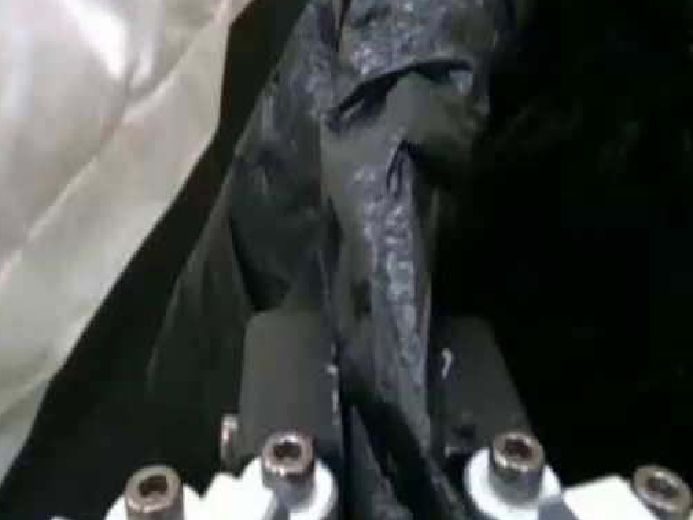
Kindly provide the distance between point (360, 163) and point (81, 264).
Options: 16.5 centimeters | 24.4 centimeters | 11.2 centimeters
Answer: 16.5 centimeters
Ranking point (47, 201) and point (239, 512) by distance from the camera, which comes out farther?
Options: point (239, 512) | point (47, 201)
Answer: point (47, 201)
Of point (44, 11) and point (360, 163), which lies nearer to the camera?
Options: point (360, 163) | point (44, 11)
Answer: point (360, 163)
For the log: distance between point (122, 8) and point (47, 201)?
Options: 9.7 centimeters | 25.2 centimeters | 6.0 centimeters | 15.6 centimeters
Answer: 6.0 centimeters
